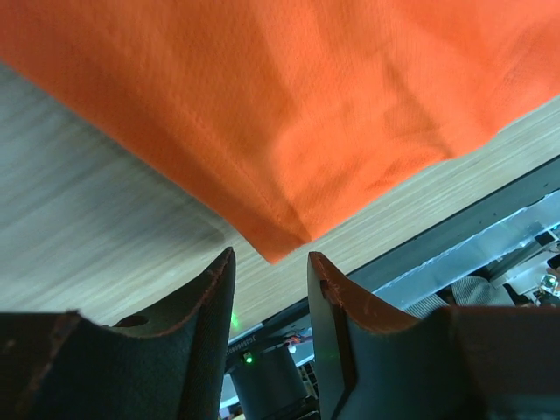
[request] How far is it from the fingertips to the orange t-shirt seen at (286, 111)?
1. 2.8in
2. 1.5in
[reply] 1
